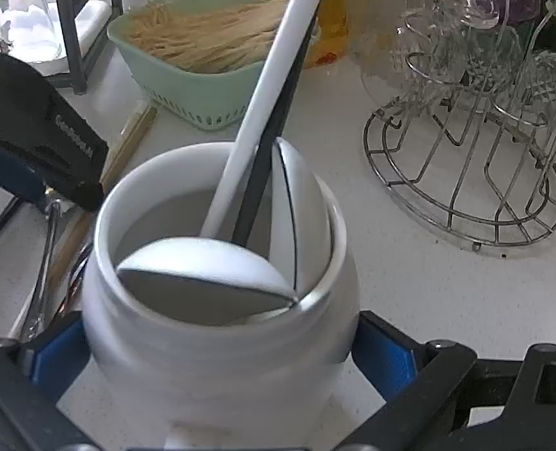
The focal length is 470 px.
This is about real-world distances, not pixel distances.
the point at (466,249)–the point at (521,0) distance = 17.4 cm
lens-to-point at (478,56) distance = 30.4 cm
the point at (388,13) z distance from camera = 41.5 cm
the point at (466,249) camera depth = 29.4 cm
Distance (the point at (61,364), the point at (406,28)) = 30.4 cm
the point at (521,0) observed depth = 26.9 cm
